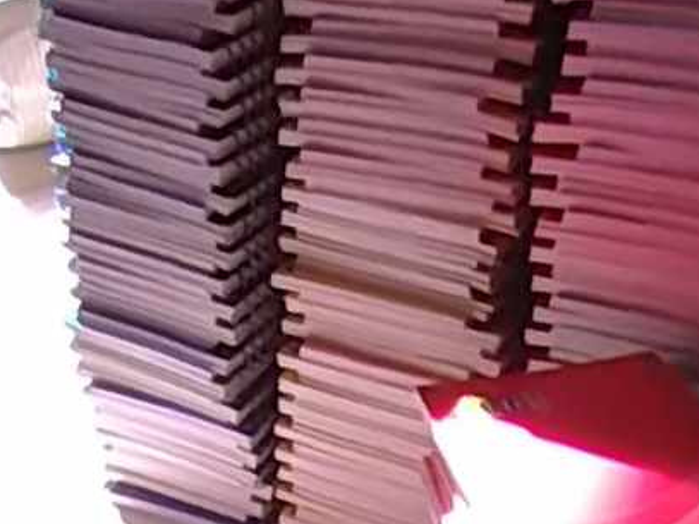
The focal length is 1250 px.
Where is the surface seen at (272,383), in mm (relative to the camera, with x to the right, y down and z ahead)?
(-31, 49, 499)

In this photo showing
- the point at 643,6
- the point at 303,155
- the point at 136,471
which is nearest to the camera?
the point at 643,6

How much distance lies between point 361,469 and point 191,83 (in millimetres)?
171

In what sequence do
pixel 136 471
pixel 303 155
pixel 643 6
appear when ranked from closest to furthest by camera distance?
pixel 643 6 < pixel 303 155 < pixel 136 471

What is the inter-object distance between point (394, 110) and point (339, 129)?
2.2 cm

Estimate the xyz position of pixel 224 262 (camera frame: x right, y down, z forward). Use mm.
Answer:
(-48, 0, 474)

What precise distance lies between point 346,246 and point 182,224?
64 mm

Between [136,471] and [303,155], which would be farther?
[136,471]

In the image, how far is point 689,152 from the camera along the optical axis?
374 millimetres

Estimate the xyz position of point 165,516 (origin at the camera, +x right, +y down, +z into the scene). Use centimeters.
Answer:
(-8.1, 11.2, 55.1)

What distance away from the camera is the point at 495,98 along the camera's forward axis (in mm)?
401

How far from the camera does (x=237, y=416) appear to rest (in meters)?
0.50

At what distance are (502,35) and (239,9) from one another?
0.09 meters

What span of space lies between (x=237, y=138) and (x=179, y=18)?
1.90 inches

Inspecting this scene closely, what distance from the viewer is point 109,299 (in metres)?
0.52

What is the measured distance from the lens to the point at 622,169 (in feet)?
1.27

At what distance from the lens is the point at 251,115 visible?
17.81 inches

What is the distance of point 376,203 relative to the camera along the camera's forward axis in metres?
0.45

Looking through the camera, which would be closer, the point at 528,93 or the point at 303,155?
the point at 528,93

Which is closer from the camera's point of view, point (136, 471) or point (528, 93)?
point (528, 93)

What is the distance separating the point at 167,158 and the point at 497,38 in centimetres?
13.6

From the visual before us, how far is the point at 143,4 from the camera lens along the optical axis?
1.441 feet

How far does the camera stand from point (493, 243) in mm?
422
